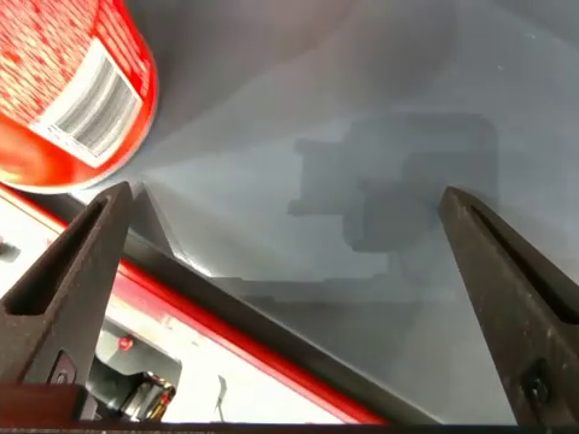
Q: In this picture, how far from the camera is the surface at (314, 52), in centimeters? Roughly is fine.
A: 13cm.
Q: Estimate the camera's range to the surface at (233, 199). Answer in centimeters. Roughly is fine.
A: 12cm.
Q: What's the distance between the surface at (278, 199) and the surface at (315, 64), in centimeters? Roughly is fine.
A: 4cm.
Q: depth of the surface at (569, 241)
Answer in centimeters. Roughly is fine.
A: 13cm.
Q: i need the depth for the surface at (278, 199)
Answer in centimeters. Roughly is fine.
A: 12cm.
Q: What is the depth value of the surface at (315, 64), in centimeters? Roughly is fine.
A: 12cm.
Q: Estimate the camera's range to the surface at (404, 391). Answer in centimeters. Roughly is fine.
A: 12cm.
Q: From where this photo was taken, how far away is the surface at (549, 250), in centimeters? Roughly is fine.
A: 13cm.
